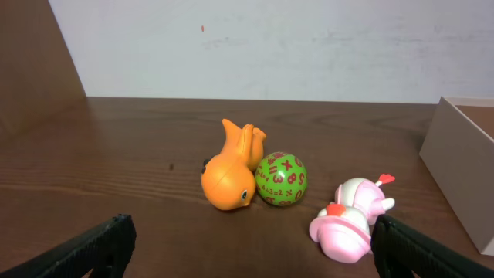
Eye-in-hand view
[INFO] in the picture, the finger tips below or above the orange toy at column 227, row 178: below
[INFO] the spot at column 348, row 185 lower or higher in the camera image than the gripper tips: higher
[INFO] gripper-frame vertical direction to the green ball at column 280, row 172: down
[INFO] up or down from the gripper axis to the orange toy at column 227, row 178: down
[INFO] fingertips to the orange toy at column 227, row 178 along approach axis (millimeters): 174
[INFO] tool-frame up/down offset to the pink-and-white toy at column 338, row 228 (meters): down: 0.114
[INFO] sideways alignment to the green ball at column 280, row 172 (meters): right: 0.037
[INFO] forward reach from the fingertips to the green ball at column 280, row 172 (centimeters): 17.8
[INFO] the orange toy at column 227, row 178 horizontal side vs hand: left
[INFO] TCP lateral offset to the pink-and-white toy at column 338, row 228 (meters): right: 0.088
